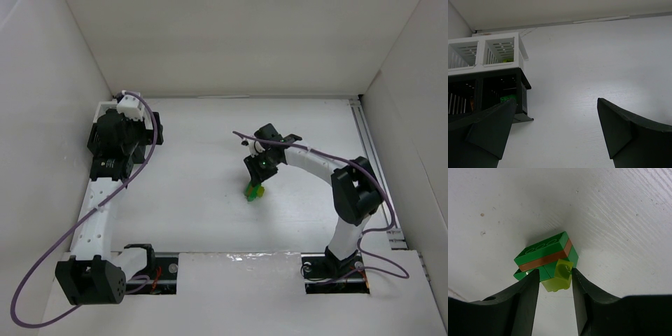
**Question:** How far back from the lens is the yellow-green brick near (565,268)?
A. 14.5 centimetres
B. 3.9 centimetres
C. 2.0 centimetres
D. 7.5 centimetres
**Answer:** A. 14.5 centimetres

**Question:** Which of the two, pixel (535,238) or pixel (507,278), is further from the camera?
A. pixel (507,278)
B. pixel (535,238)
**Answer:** A. pixel (507,278)

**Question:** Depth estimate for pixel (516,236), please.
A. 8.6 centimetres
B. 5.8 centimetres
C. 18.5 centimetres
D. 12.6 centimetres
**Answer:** C. 18.5 centimetres

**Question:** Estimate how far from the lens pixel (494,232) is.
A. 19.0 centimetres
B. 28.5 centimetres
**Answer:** A. 19.0 centimetres

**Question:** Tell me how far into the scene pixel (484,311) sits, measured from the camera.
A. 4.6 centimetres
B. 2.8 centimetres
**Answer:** A. 4.6 centimetres

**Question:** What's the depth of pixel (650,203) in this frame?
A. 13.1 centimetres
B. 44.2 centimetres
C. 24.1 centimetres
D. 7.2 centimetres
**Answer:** A. 13.1 centimetres

